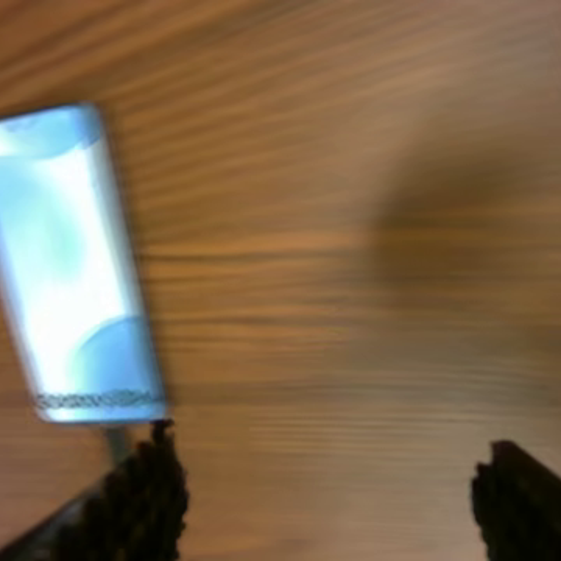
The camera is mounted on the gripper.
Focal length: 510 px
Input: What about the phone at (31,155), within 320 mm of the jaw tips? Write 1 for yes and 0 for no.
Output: 1
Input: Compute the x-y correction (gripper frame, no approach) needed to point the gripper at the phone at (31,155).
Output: 147 mm left, 26 mm up
